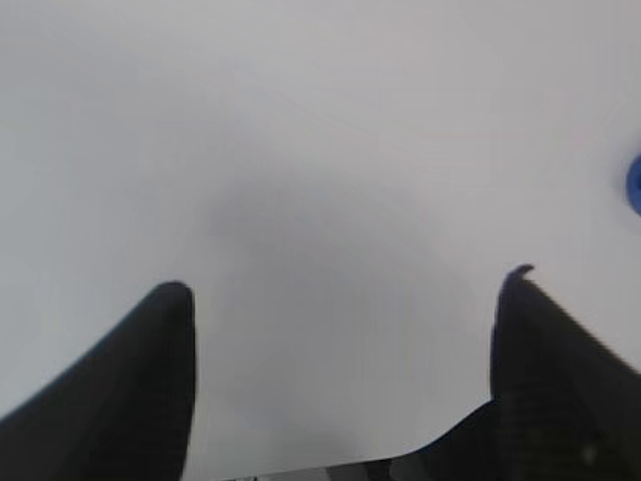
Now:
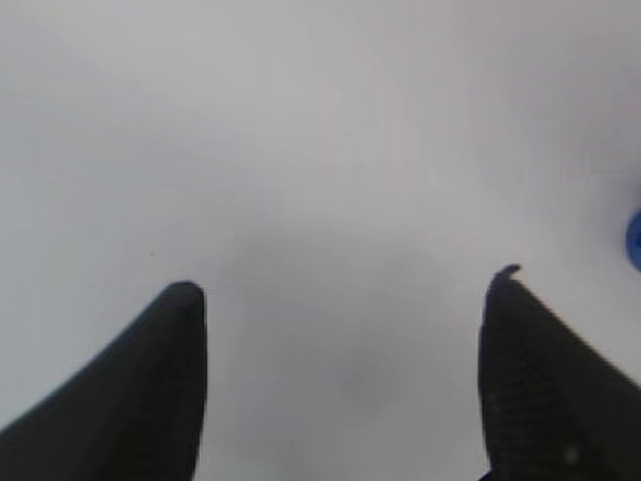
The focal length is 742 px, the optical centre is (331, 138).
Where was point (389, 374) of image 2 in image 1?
[383, 311]
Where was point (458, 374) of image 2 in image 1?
[453, 312]
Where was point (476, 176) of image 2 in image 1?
[478, 115]
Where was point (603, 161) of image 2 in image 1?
[608, 102]
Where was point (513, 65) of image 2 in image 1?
[520, 1]
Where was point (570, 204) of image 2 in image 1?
[572, 146]
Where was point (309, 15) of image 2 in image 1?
out of view
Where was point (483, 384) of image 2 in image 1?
on the gripper
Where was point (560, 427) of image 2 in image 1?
on the gripper
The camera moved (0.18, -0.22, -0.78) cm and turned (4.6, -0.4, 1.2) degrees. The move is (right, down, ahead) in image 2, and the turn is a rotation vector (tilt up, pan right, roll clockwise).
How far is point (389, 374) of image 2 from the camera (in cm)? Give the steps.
Match in image 1: (383, 311)
Lens distortion: small
Corrected for the turn = (383, 311) rotated by (-4.6, 0.4, -1.2) degrees = (394, 374)
Disparity in x = 394 - 389 = 5 px, too small to triangulate
Depth by eye: about 31.9 cm
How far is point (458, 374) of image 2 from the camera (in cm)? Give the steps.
Match in image 1: (453, 312)
Lens distortion: small
Corrected for the turn = (453, 312) rotated by (-4.6, 0.4, -1.2) degrees = (465, 374)
Disparity in x = 465 - 458 = 7 px, too small to triangulate
Depth by eye: about 32.5 cm
